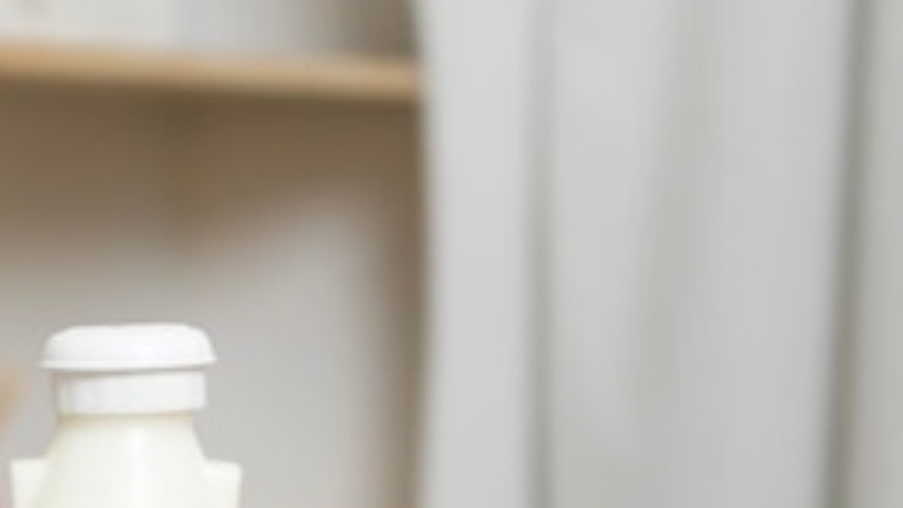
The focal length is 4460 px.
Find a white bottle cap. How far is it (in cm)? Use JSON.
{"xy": [131, 369], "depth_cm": 120.5}
